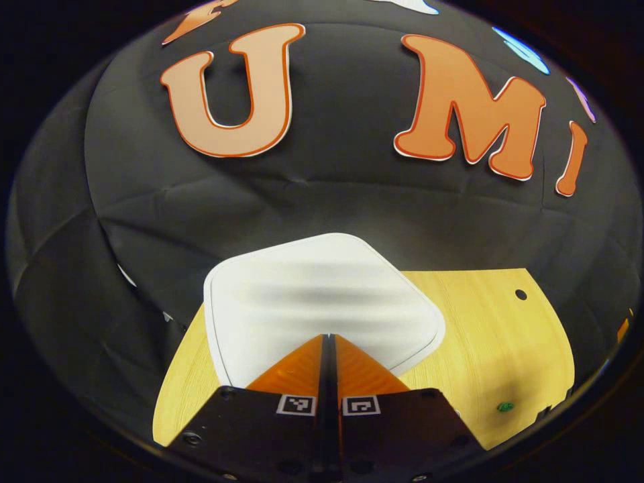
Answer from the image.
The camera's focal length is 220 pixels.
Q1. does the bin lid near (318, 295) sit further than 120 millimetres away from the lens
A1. yes

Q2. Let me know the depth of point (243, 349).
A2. 16.2 centimetres

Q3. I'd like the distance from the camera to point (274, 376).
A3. 8.8 centimetres

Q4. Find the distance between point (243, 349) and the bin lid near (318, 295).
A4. 10.5 centimetres

